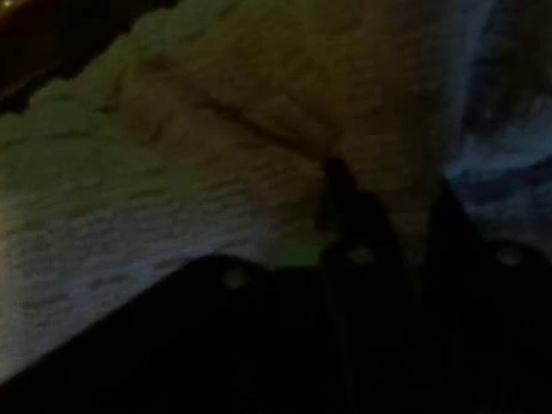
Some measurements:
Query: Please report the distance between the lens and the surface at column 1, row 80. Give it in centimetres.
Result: That's 21.7cm.
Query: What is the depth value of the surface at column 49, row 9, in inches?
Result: Roughly 8.3in from the viewpoint.
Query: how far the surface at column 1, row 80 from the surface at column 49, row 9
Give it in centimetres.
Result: Approximately 2.2cm.
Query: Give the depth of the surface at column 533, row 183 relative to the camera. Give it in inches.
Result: Somewhere near 6.5in.
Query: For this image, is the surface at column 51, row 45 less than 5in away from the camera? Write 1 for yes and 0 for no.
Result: 0
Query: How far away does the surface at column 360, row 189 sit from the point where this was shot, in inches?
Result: The depth is 6.2in.
